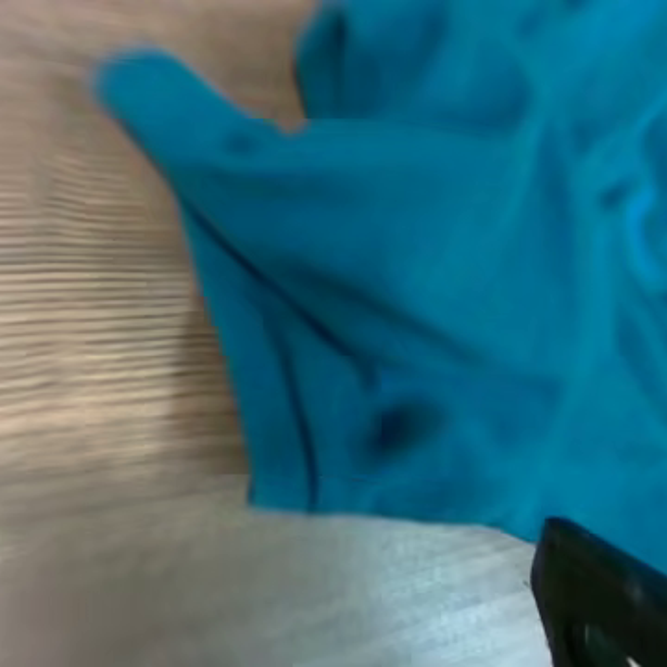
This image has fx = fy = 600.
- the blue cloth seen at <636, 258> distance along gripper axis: 175 millimetres
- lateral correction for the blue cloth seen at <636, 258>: right
